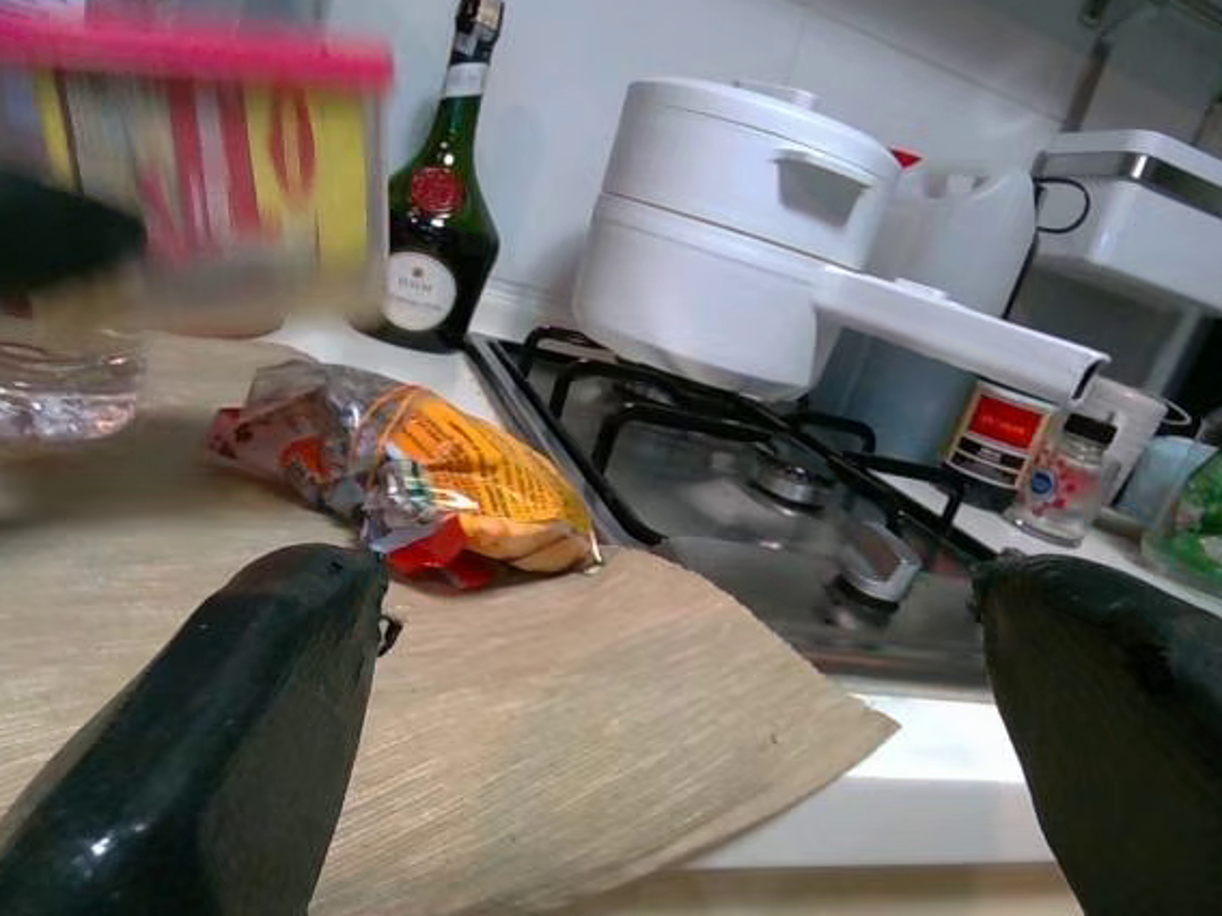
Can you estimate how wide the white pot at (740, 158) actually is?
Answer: approx. 8.1 cm
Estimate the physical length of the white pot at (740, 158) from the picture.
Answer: approx. 17.9 cm
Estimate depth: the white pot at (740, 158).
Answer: approx. 51.8 cm
